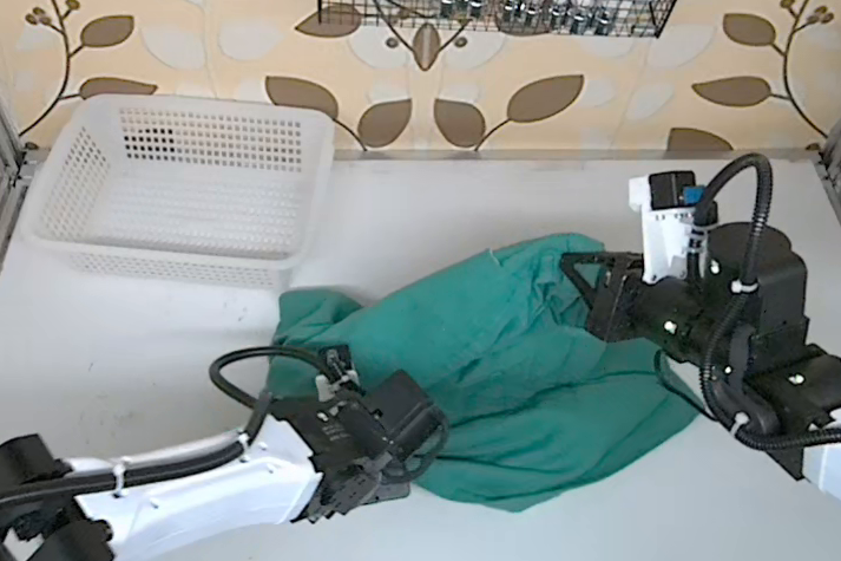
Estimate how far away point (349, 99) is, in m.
1.193
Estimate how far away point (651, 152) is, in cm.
123.3
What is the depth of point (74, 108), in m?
1.164
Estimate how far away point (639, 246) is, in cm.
72.3
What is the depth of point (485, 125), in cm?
123.6
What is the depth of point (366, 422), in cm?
68.7
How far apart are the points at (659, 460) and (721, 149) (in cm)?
53.7
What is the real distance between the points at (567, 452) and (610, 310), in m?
0.259
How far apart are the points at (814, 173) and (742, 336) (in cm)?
71.1
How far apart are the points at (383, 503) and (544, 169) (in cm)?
59.3
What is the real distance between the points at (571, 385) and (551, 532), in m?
0.158
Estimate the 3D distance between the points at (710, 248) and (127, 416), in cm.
65.4
